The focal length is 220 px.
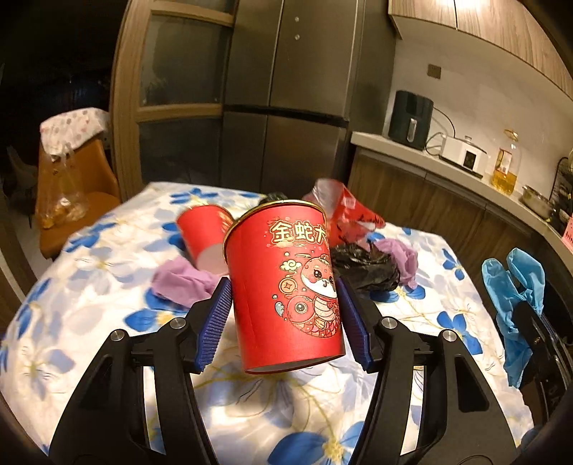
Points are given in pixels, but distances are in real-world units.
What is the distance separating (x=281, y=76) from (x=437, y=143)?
35.94 inches

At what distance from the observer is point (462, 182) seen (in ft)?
1.985

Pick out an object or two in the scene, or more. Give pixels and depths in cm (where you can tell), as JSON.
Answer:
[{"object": "red plastic bag", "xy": [344, 211], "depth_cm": 27.6}, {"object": "red paper cup", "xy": [287, 283], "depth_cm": 9.5}, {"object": "flowered tablecloth", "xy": [90, 297]}, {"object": "orange chair", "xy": [96, 164]}, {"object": "purple glove", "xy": [179, 283], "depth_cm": 19.4}, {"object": "black bag", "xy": [365, 268], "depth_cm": 22.8}]

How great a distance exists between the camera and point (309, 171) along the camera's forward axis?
2.894 feet

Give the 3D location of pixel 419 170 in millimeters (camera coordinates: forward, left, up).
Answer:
(715, -528, 226)

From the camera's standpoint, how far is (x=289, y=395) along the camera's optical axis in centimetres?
14.2

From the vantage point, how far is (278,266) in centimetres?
10.1

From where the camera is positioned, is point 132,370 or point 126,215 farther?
point 126,215

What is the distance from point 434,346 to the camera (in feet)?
0.206

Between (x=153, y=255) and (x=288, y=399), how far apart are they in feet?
0.783

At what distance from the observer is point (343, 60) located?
1.985ft

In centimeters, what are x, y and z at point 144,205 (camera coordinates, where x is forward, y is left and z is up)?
(37.1, 28.0, 4.4)

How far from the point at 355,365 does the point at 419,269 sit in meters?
0.243

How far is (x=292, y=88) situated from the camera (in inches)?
30.35

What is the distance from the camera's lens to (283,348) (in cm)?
8.0

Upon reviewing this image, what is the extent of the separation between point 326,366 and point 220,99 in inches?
52.02

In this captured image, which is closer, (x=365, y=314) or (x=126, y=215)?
(x=365, y=314)

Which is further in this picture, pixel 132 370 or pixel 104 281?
pixel 104 281
